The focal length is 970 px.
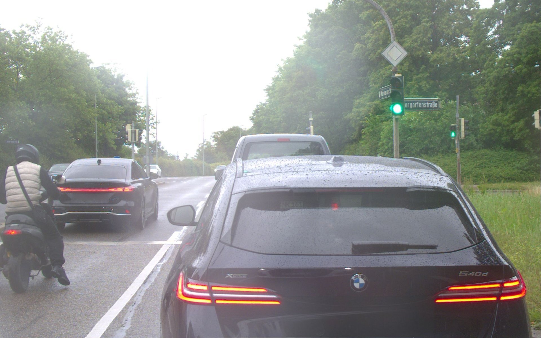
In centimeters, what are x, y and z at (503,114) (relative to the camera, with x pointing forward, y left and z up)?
(5899, -1433, 310)

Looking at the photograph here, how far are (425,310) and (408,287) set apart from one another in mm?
132

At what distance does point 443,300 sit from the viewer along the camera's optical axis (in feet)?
14.3

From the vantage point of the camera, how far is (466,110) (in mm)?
50905

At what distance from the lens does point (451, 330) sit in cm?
435

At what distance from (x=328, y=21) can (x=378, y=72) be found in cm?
574

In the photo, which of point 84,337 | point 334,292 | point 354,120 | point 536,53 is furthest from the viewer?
point 354,120

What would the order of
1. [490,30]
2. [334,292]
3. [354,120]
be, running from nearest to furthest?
[334,292], [490,30], [354,120]

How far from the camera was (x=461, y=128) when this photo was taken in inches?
1656

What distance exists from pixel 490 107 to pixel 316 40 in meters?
19.5

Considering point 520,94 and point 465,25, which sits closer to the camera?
point 520,94

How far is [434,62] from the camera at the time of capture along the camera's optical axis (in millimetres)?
62026

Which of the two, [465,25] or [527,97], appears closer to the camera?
[527,97]

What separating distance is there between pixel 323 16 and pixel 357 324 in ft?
230

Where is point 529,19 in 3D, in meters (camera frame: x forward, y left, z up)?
(51.17, -13.85, 7.70)

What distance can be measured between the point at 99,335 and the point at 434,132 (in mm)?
43594

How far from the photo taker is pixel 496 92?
52930mm

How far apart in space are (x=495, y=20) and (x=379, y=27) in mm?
14230

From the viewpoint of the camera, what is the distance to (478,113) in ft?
166

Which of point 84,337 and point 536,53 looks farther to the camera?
point 536,53

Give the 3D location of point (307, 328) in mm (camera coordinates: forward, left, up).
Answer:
(4089, -166, -686)

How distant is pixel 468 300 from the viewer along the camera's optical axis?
4276 mm

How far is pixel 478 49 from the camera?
53.5 m
